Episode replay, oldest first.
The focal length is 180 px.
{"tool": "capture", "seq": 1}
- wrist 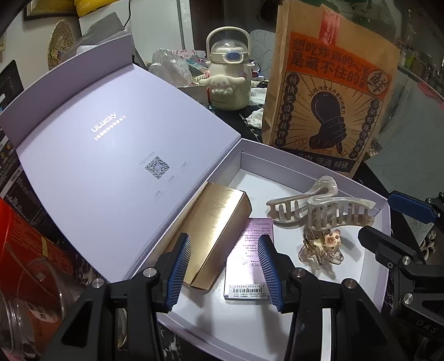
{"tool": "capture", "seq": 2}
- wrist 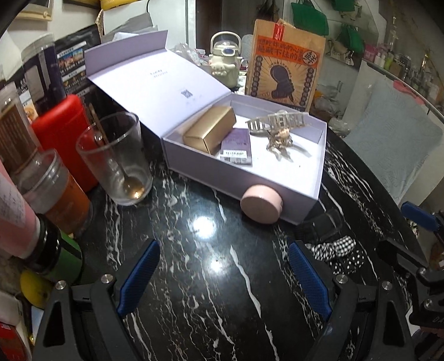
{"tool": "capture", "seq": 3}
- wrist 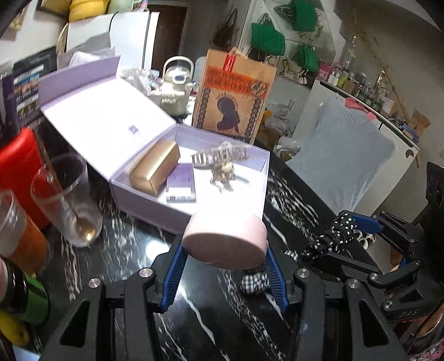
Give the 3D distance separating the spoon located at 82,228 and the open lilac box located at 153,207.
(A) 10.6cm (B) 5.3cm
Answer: A
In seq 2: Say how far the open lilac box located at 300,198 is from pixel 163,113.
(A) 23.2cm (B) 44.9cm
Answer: A
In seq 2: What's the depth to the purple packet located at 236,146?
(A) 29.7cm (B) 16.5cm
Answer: A
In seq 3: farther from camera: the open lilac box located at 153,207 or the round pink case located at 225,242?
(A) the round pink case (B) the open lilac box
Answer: B
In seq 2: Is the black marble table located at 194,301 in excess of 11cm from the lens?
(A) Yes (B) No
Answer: A
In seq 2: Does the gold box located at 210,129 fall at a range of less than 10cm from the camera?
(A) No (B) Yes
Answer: A
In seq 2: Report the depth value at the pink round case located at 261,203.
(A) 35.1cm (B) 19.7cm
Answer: B
